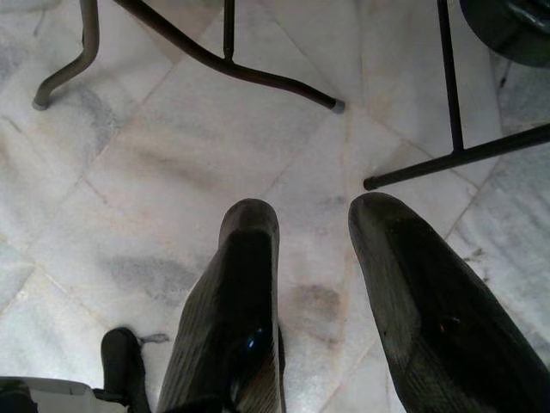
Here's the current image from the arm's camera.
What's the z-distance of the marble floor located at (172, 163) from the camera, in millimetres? 688 mm.
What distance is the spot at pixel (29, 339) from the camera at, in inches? 26.0 in.
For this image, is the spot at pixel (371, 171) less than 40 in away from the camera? Yes.
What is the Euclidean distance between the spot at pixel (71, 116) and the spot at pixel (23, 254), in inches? 11.6 in.
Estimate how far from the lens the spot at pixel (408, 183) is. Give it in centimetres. 66.5 cm.
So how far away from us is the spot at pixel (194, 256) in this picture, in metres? 0.661 m.
